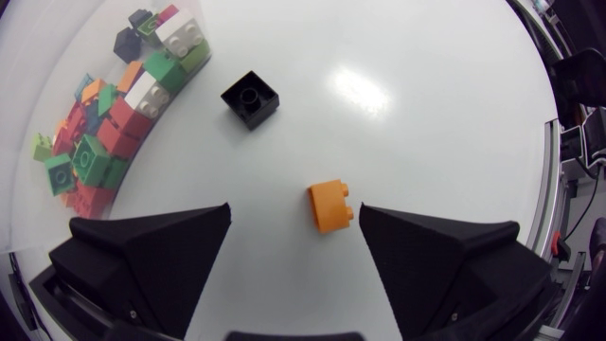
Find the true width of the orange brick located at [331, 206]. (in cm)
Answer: 2.1
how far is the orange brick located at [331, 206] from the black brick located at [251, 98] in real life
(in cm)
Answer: 10.1
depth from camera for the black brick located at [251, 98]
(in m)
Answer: 0.164
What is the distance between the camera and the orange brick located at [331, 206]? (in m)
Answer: 0.128
